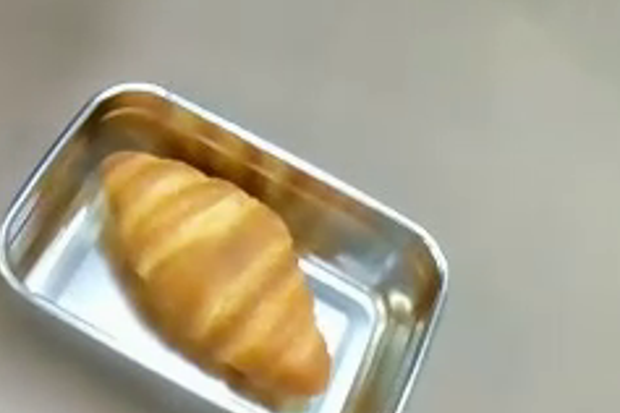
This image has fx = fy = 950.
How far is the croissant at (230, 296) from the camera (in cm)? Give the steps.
Actual span ≈ 13.0 cm
Edge pixels: (149, 155), (289, 397)
Span in pixels = √((289 - 149)² + (397 - 155)²) = 280 px
Depth = focal length · actual span / span in pixels = 950 · 13.0 / 280 = 44.1 cm
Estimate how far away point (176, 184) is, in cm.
43.1
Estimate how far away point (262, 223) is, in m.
0.429
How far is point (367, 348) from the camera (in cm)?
46.4
